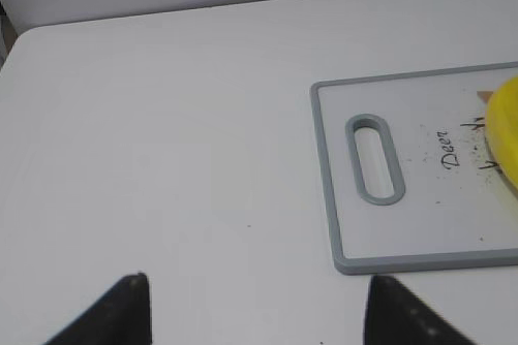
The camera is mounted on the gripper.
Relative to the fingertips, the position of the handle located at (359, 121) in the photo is higher.
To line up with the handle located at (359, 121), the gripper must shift right.
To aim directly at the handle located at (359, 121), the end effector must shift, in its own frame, down.
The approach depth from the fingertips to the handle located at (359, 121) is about 15 inches.
